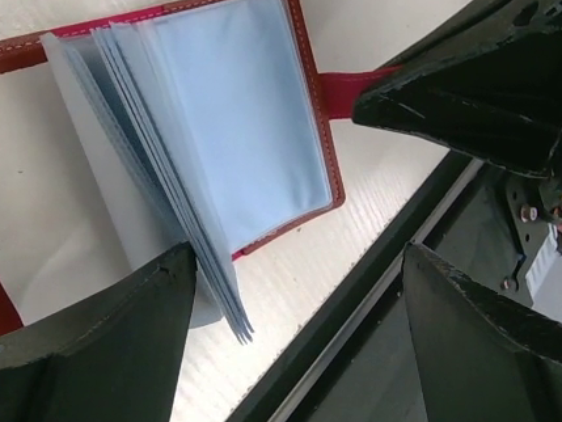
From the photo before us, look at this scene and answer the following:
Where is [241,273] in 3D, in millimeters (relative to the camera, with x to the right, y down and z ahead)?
(-17, 26, 221)

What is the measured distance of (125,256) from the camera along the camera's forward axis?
178 mm

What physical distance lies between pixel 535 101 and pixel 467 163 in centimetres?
16.5

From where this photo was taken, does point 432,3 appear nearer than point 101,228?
No

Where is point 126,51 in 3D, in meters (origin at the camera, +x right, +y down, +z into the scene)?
(-0.046, -0.047, 0.152)

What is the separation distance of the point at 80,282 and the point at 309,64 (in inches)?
4.81

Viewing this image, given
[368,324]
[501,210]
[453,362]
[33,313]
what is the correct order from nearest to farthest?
[453,362]
[33,313]
[368,324]
[501,210]

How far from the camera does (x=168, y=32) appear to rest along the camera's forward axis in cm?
17.9

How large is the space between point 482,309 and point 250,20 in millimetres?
146

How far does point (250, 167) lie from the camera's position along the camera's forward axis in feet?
0.663

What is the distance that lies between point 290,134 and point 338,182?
4.8 cm

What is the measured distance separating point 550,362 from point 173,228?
0.402ft

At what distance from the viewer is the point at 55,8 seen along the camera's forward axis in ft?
0.542

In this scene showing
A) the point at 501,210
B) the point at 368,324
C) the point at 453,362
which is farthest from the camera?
the point at 501,210

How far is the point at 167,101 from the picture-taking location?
0.547 feet

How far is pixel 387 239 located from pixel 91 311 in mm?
213

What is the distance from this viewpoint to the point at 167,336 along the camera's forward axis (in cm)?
12.0

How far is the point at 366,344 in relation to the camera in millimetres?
276

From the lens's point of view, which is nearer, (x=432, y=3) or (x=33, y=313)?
(x=33, y=313)

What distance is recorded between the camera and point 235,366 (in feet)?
0.733

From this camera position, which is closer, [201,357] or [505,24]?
[505,24]

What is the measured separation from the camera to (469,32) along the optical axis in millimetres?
179

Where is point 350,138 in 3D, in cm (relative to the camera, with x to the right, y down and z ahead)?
(3.5, -3.7, 25.9)
